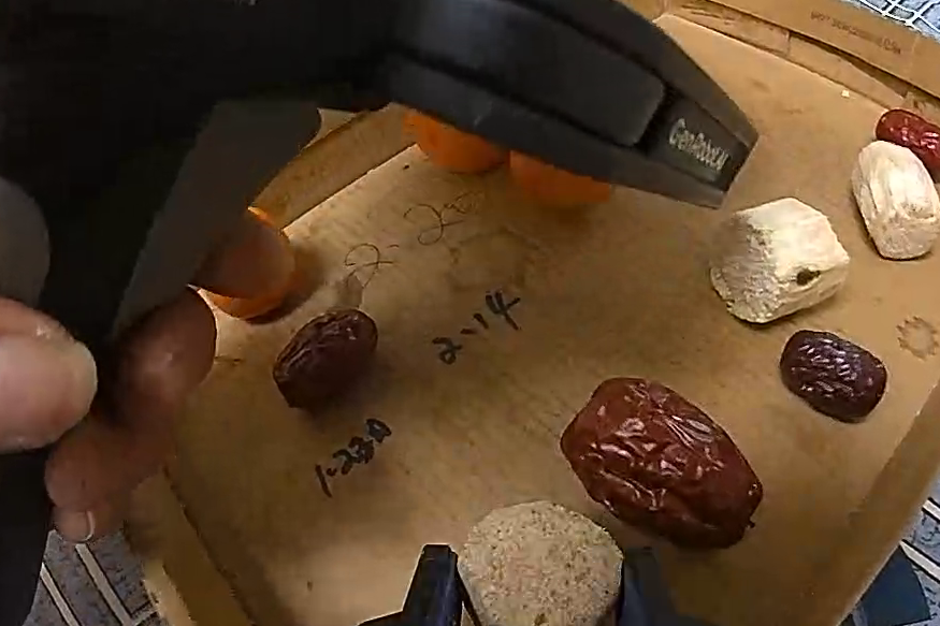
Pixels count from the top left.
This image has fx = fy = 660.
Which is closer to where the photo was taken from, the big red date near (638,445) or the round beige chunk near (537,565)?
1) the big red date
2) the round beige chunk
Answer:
2) the round beige chunk
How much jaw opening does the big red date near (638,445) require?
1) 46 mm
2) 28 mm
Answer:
2) 28 mm
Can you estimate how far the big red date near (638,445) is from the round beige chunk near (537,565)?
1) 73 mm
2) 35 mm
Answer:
2) 35 mm
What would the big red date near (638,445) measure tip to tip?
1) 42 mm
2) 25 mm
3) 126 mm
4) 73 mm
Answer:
1) 42 mm
